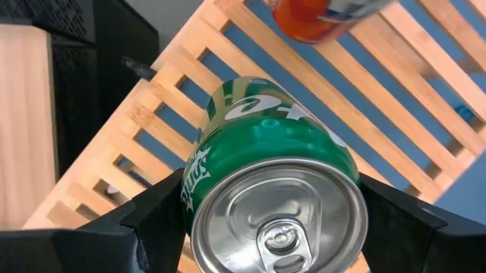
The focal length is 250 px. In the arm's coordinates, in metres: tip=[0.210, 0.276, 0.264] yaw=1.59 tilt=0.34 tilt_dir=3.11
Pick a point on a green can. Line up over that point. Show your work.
Green can: at (273, 189)
Going straight down, the gripper lands at: (268, 181)
Offset right in the picture ≈ -0.002 m
Offset up in the picture ≈ 0.004 m
Picture right, in the arm's axes = (cos(yaw), sin(yaw)) = (cos(1.59), sin(1.59)) = (-0.019, 1.000)
Picture up, in the arm's axes = (-sin(yaw), cos(yaw)) = (-1.000, -0.019)
Move = offset right × picture right + offset up × picture up = -0.002 × (-0.019, 1.000) + 0.004 × (-1.000, -0.019) = (-0.004, -0.002) m
New position = tip + move = (0.210, 0.276) + (-0.004, -0.002) = (0.206, 0.274) m
Length of the move = √((-0.004)² + (-0.002)²) = 0.004 m
Already lined up (within 0.02 m)? 0.004 < 0.02, so yes
